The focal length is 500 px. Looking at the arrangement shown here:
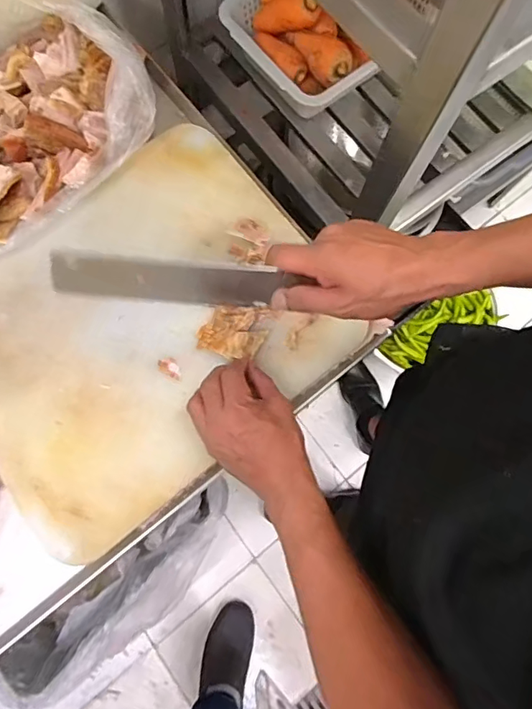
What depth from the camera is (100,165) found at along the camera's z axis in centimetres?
52.0

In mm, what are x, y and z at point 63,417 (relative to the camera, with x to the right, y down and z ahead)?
(-203, 58, 507)

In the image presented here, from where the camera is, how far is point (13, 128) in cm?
55.2

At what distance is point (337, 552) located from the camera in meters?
0.407

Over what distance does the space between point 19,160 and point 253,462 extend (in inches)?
16.86

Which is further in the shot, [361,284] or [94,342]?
[94,342]

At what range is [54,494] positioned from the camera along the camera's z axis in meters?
0.494

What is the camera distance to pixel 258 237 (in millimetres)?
547

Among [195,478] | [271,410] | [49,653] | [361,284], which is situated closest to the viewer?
[361,284]

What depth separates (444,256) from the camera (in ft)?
1.203

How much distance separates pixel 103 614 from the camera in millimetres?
991

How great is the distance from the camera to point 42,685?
3.214ft

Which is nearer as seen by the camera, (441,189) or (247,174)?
(247,174)

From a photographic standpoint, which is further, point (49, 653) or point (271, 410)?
point (49, 653)

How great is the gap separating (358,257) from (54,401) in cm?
33.8

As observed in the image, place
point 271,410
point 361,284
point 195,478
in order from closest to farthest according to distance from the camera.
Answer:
point 361,284 < point 271,410 < point 195,478

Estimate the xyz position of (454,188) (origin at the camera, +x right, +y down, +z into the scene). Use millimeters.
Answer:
(308, -276, 783)

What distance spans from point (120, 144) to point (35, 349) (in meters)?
0.246

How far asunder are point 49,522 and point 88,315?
205 mm

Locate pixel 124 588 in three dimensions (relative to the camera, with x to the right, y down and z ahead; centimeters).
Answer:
(-26.8, 43.1, 100.0)

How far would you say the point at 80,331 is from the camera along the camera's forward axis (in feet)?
1.744

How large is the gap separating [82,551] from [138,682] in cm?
96.0

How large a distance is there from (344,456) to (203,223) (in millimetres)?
958
